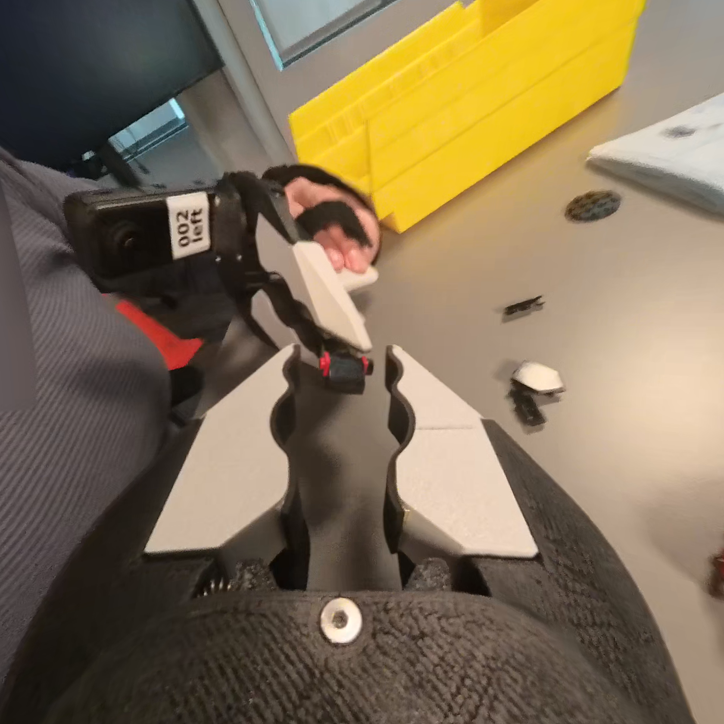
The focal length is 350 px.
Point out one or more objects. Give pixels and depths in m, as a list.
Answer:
- dark round disc [593,205]: 0.262 m
- black strip [524,308]: 0.223 m

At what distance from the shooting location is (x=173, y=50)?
108.5cm

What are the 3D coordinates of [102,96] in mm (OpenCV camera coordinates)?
(-846, -859, 1133)

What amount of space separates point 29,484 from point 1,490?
0.012m

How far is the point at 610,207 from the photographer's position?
0.253 m

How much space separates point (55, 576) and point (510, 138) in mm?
486

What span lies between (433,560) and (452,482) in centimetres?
2.0

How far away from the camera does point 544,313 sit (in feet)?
0.714

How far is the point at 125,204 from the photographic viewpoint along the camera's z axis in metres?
0.188

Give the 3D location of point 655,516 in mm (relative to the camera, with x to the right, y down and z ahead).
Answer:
(110, 59, 134)

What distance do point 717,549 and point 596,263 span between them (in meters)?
0.167

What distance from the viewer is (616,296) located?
0.680 feet

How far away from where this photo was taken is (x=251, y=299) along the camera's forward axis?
0.231 metres

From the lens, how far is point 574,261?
0.779ft

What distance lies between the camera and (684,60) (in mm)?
357

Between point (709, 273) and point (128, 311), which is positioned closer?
point (709, 273)

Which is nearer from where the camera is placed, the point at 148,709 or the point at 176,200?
the point at 148,709

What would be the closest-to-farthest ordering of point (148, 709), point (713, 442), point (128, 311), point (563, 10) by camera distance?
1. point (148, 709)
2. point (713, 442)
3. point (563, 10)
4. point (128, 311)
